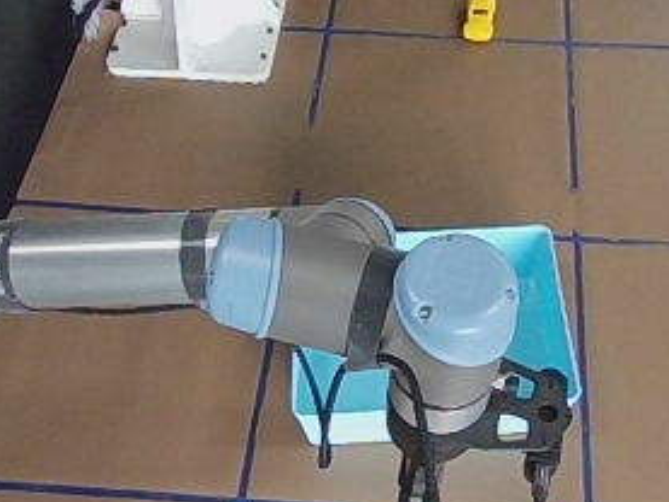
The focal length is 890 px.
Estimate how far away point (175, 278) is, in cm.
69.3
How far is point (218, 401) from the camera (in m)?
1.094
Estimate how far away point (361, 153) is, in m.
1.328
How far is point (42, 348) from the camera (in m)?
1.138
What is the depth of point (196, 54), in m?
1.423
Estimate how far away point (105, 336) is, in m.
1.150
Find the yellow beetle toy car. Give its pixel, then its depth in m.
(481, 6), 1.464 m
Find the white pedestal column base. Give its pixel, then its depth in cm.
(192, 1), 137.1 cm
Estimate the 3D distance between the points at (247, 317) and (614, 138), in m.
0.912
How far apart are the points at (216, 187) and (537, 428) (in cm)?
77.5
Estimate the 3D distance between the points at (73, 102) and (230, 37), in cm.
26.6
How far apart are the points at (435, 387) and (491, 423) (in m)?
0.090
